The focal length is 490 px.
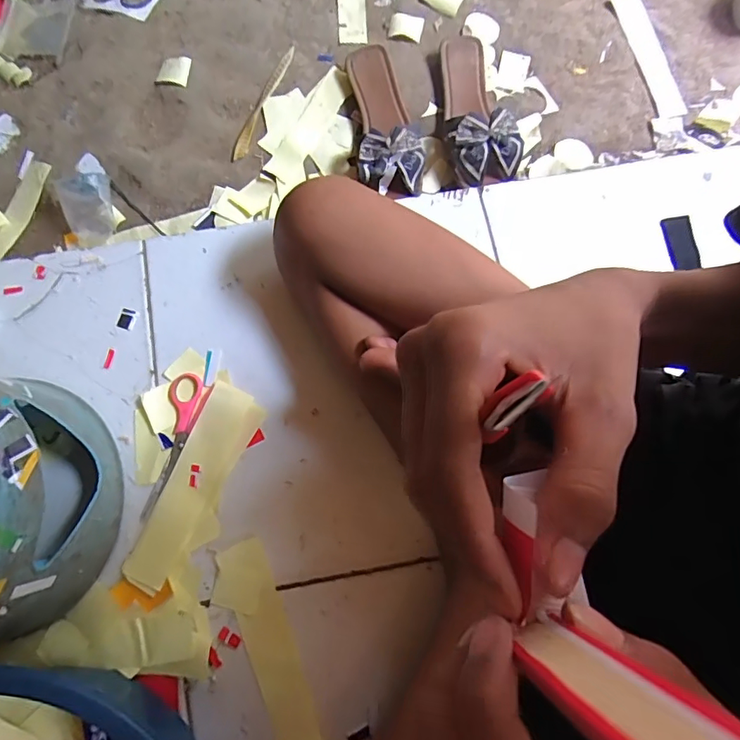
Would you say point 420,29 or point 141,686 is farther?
point 420,29

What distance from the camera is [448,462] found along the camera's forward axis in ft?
0.503

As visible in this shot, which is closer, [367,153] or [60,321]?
[60,321]

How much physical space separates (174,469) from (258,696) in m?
0.230

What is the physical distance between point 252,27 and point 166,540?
2.395ft

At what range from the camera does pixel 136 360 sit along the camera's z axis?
20.46 inches

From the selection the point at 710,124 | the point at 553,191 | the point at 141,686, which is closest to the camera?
the point at 141,686

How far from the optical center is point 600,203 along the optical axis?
23.47 inches

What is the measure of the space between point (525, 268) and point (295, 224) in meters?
0.325

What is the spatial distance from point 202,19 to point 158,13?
0.073 m

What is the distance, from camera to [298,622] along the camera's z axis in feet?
1.590

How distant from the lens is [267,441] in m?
0.513

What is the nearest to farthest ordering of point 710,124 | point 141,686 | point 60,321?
point 141,686 < point 60,321 < point 710,124

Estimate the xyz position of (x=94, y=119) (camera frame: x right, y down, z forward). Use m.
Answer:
(-0.399, -0.363, 0.674)

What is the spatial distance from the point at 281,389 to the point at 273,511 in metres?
0.125

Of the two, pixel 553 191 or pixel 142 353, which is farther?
pixel 553 191

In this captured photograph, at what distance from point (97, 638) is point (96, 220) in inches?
19.99

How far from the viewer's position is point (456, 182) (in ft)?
2.271

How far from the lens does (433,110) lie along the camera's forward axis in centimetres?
69.7

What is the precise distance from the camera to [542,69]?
0.716 m

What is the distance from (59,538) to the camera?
482 millimetres

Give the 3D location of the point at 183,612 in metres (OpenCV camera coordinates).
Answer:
(-0.181, 0.234, 0.471)

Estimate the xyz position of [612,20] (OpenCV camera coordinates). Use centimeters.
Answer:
(36.0, -52.2, 72.6)
